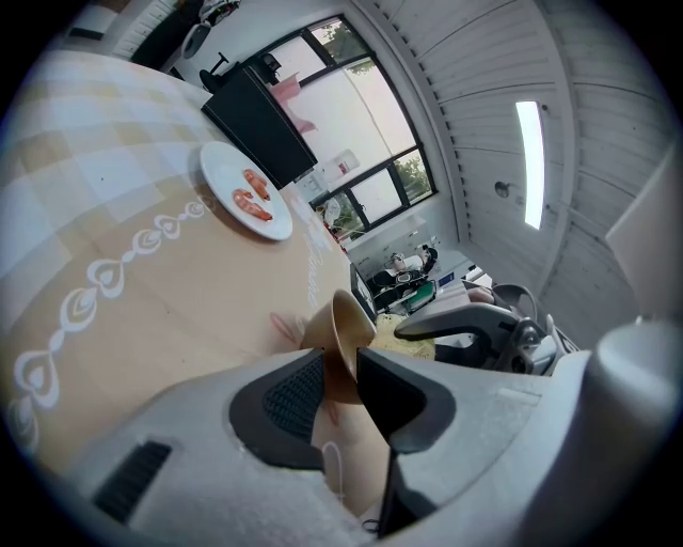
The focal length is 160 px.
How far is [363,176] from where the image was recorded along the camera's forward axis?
2419 millimetres

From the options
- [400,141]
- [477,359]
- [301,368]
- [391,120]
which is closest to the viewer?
[301,368]

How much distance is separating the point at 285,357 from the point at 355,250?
8.831 ft

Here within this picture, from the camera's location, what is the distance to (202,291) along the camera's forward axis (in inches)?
3.20

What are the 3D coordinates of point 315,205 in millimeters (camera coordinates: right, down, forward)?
(-446, -1031, 2557)

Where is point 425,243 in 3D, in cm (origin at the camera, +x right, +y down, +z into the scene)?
(137.8, -41.4, 250.0)

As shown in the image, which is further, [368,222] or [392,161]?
[368,222]

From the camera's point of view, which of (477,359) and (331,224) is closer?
(477,359)

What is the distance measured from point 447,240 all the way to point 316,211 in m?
2.689

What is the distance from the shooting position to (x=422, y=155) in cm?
226.1

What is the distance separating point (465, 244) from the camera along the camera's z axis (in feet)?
9.738

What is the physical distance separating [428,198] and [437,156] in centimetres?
77.2

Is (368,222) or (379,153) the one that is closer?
(379,153)

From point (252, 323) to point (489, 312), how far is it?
18.9 cm

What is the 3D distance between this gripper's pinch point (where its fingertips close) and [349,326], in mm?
72

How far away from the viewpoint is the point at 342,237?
9.153 feet

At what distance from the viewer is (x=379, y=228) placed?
284.3 centimetres

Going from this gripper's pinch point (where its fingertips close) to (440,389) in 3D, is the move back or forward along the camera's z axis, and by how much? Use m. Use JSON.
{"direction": "back", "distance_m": 0.060}

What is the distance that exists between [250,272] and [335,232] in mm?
2707

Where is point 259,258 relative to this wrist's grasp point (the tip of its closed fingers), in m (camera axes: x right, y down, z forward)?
(-0.090, -0.063, 0.040)

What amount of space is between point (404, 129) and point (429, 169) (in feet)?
2.677

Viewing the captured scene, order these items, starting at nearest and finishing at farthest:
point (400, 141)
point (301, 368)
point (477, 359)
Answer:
point (301, 368) → point (477, 359) → point (400, 141)

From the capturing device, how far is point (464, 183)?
7.184 ft

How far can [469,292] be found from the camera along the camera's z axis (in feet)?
0.467

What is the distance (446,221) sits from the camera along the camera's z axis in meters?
2.778

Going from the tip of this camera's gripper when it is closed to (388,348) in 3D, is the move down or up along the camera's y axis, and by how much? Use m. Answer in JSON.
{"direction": "down", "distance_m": 0.021}

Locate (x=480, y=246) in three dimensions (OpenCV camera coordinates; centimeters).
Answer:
(279.5, -43.7, 266.6)
